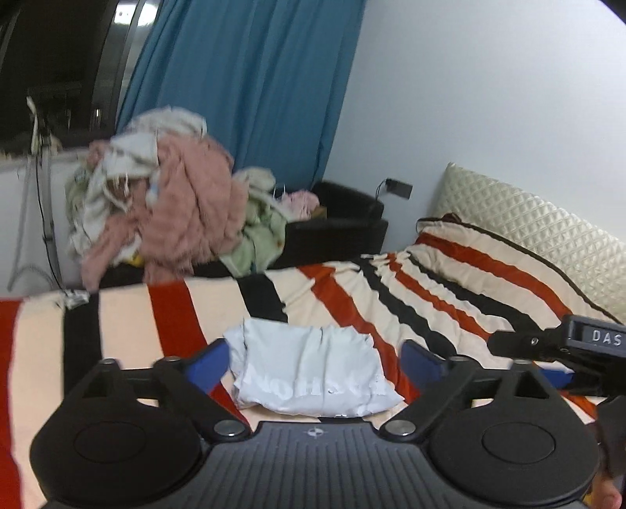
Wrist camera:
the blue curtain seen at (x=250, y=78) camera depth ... 143 centimetres.
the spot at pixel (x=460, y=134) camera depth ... 131 centimetres.
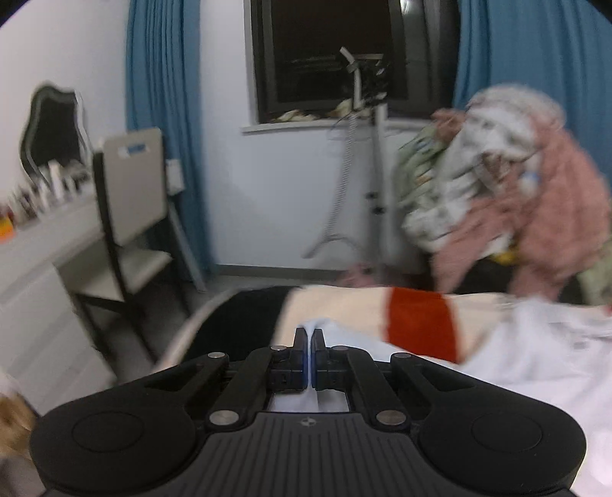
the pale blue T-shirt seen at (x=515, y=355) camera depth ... 20 centimetres.
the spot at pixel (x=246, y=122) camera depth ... 130 centimetres.
